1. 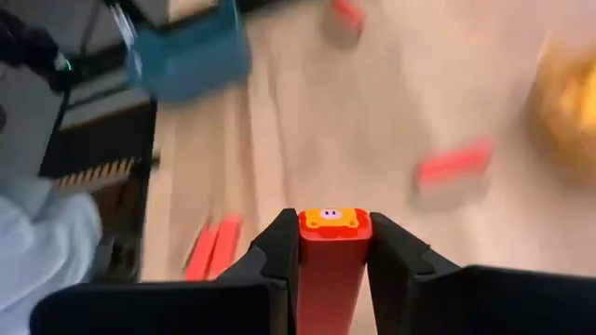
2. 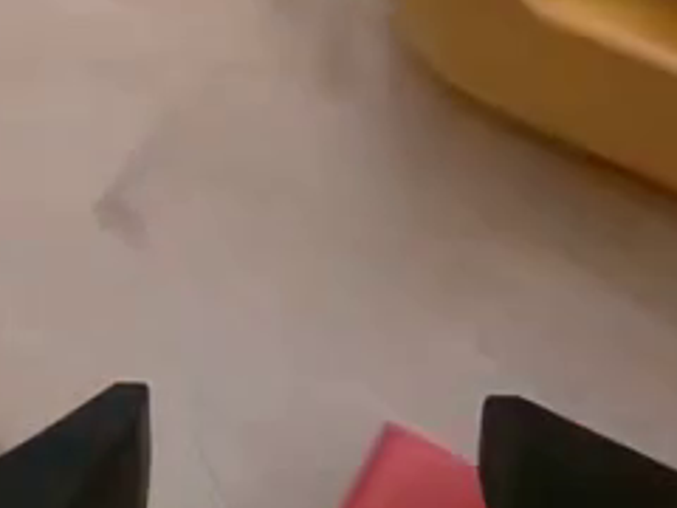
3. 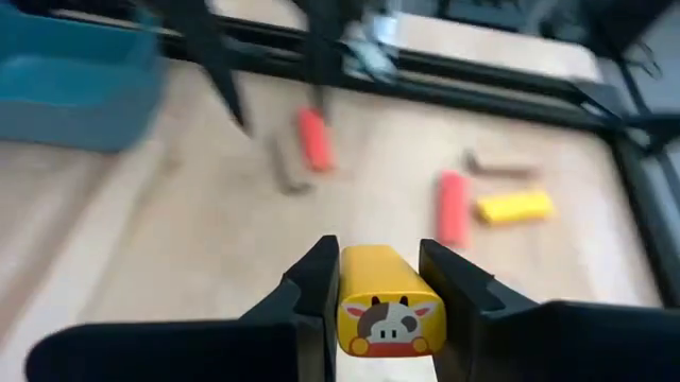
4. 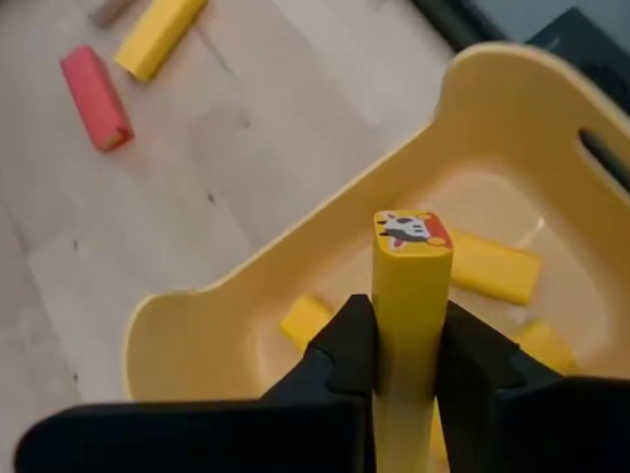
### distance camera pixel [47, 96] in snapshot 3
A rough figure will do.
371 millimetres.

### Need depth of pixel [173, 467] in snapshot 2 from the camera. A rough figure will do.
166 millimetres.

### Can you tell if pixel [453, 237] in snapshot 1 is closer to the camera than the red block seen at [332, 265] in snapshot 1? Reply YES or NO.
NO.

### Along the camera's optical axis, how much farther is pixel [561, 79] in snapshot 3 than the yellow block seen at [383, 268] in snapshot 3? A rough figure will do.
358 millimetres.

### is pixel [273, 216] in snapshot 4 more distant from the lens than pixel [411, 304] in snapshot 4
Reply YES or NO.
YES.

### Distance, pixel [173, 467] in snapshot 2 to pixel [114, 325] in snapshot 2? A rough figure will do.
30 millimetres.

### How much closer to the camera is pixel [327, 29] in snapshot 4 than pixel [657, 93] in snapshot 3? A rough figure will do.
1577 millimetres.

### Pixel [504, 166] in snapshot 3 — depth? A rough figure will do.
378 millimetres.

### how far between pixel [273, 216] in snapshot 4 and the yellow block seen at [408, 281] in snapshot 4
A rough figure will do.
181 millimetres.

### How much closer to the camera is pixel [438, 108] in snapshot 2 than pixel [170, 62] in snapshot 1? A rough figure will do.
398 millimetres.

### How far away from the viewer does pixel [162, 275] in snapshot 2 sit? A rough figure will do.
178 millimetres.

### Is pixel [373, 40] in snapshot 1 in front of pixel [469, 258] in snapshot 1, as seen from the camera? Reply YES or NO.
NO.

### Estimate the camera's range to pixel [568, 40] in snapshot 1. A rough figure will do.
366 millimetres.

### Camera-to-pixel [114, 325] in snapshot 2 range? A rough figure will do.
176 millimetres.

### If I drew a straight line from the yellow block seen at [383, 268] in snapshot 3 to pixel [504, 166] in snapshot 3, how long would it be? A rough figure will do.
339 millimetres.

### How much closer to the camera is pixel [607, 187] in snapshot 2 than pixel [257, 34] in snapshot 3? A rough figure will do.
260 millimetres.

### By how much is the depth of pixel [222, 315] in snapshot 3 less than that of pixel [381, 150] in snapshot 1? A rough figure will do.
105 millimetres.

